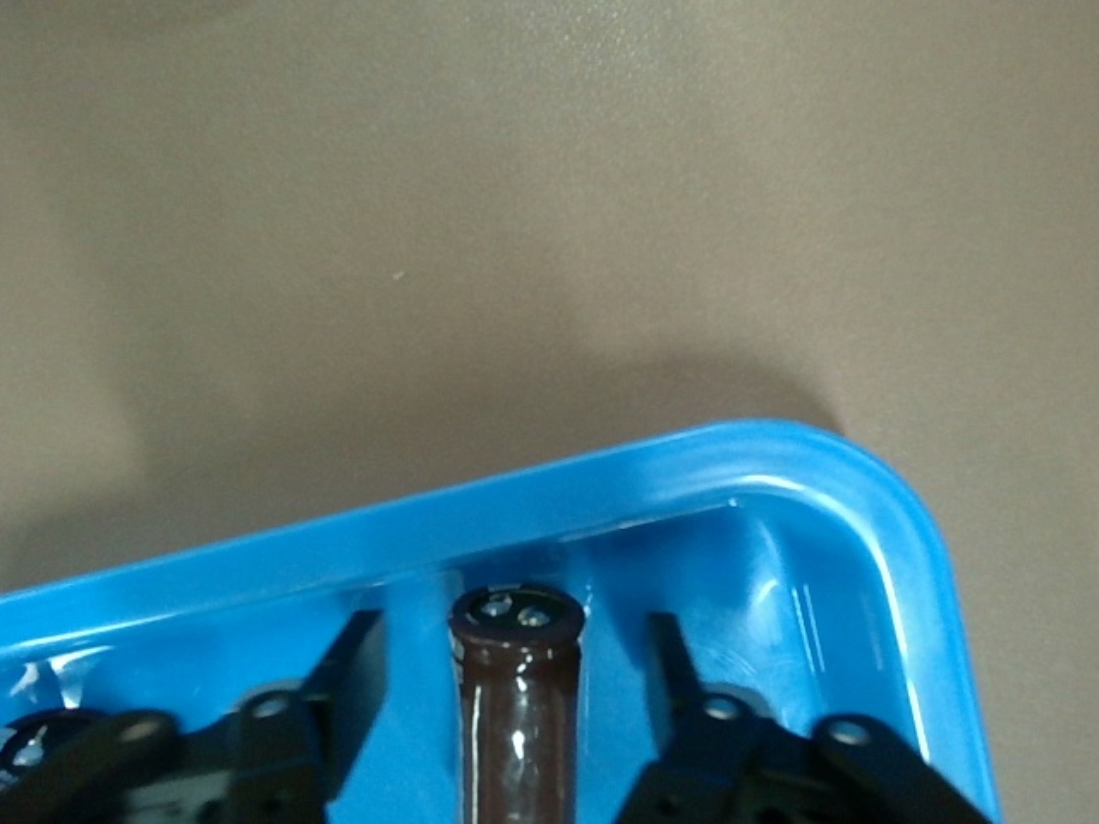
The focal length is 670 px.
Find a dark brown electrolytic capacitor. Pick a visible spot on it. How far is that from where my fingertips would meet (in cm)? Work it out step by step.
Where the fingertips would meet: pixel (513, 670), depth: about 16.4 cm
Dark brown electrolytic capacitor: pixel (516, 720), depth: about 13.0 cm
Ahead = object depth - fingertip depth = 13.0 - 16.4 = -3.4 cm
Right of the fingertips: about 0.3 cm
Down from the fingertips: about -0.3 cm
Distance = sqrt(ahead^2 + right^2 + down^2) = sqrt((-3.4)^2 + 0.3^2 + (-0.3)^2) = 3.4 cm
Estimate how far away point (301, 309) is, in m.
0.154
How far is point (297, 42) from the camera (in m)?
0.145
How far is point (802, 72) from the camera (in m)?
0.136
